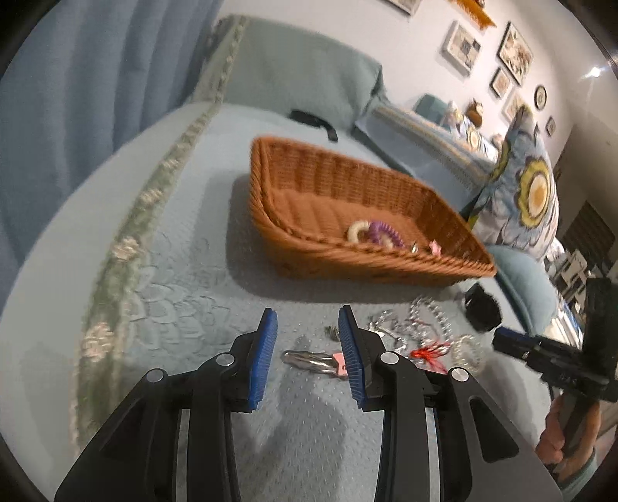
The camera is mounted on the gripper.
Please compare pixel (166,108) and the spot located at (309,361) and say which is nearer to the camera.
Answer: spot located at (309,361)
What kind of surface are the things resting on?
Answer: A grey-green fabric surface, like a sofa or bed
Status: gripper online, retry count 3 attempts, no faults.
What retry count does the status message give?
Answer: 3 attempts
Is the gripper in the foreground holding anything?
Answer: No, it doesn't appear to be holding anything
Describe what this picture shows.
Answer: A black gripper with blue fingertips is open over a small silver and pink item on grey-green fabric, near a brown basket and some scattered jewellery, with cushions and framed pictures behind and a hand with a second black gripper at the right.
